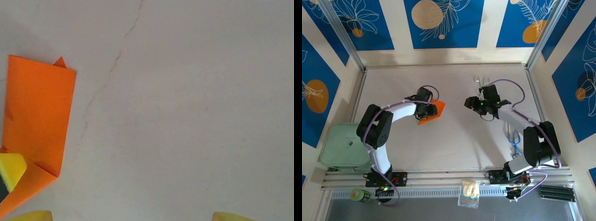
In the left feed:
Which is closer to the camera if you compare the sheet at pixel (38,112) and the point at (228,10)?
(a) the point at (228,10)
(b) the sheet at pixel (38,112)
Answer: a
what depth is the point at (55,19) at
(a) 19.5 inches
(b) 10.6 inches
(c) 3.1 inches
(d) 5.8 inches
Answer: b
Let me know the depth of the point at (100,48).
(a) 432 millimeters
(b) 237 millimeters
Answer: b
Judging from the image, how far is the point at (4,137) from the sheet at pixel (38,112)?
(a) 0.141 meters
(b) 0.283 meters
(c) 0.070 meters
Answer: c
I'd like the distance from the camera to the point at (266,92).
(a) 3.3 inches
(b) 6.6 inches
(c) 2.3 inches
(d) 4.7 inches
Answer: b
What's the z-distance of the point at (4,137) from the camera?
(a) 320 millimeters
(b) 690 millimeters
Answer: a
